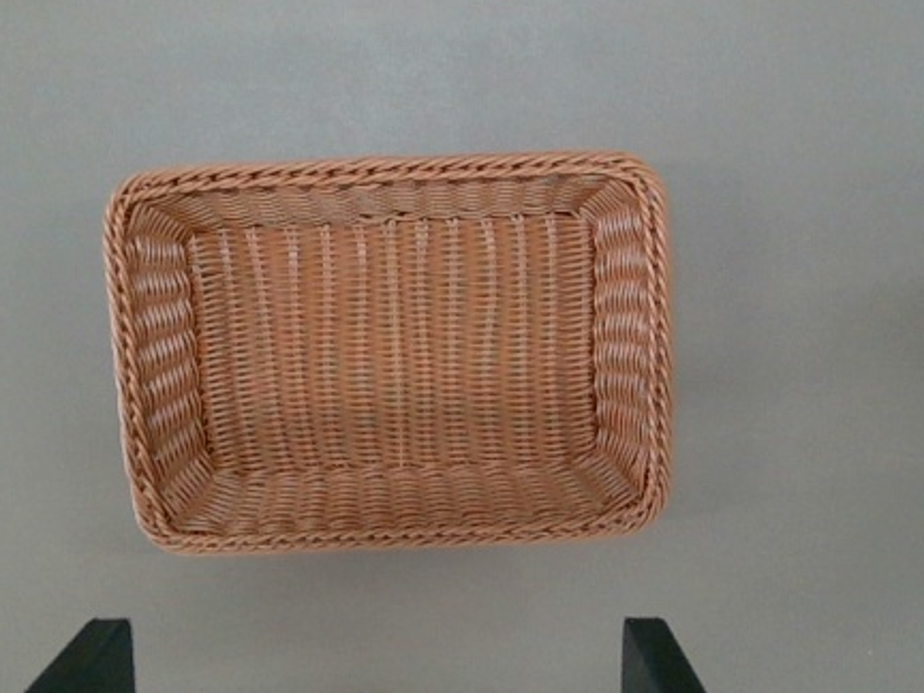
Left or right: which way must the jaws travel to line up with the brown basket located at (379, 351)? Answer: From what I can see, left.
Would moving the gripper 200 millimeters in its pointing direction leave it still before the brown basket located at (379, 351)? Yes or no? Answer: Yes
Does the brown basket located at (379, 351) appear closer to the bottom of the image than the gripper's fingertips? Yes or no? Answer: No.
